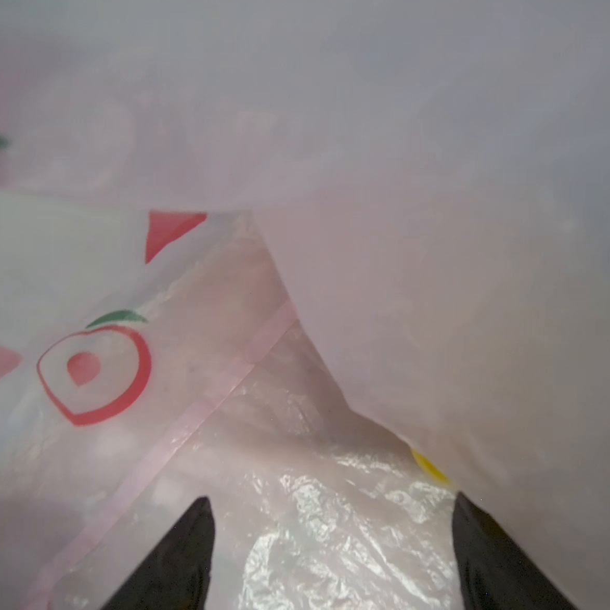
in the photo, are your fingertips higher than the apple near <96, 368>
no

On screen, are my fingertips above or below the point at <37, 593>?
above

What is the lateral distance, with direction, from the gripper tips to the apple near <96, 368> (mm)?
left by 114 millimetres

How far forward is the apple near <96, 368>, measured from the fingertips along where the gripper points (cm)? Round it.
8 centimetres

